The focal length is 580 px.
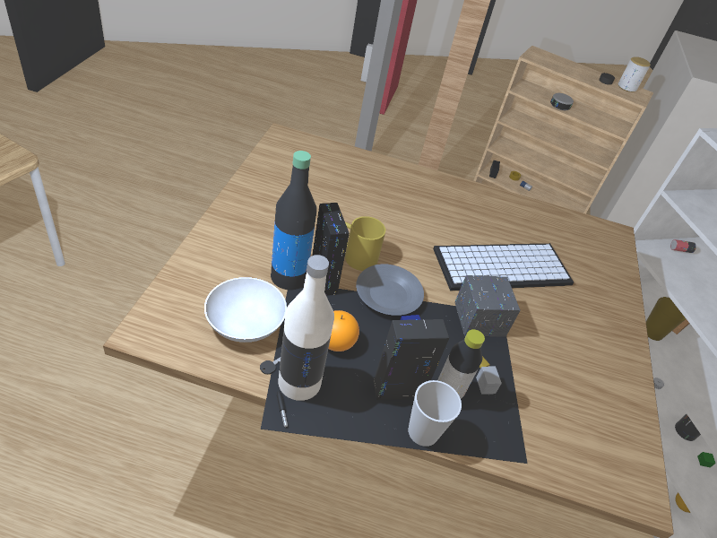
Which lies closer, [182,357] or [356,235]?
[182,357]

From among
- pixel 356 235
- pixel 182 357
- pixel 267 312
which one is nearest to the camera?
pixel 182 357

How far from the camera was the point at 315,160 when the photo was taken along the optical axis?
1.508m

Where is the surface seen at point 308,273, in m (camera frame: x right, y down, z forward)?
(-0.070, 0.007, 0.819)

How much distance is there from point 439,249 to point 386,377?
43.1cm

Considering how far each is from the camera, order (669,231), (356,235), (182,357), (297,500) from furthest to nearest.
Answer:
(669,231)
(297,500)
(356,235)
(182,357)

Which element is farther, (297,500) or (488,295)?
(297,500)

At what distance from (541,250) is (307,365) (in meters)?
0.706

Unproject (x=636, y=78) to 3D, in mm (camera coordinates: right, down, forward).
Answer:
(1049, -718, 2179)

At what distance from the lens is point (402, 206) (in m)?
1.429

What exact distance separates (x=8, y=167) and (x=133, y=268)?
21.70 inches

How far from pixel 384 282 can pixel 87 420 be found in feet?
3.509

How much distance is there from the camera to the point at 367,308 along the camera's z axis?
117.5cm

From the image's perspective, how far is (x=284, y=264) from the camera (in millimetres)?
1125

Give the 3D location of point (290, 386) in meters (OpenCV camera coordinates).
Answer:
(-0.114, 0.199, 0.977)

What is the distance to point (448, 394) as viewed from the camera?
95.5 cm

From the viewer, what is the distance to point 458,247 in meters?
1.329

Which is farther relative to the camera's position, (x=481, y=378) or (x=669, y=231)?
(x=669, y=231)

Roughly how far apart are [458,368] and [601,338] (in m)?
0.426

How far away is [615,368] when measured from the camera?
1.167 meters

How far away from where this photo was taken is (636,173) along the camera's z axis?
2.410 meters

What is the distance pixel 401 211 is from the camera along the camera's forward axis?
4.645 feet

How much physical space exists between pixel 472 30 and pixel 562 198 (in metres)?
0.963
